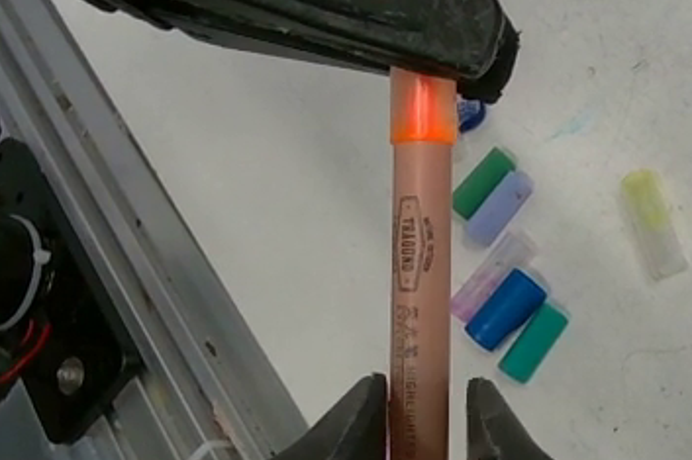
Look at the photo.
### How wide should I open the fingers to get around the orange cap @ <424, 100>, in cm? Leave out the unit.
1.1

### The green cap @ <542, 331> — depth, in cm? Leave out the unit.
28.7

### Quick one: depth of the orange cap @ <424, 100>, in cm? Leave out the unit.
13.7

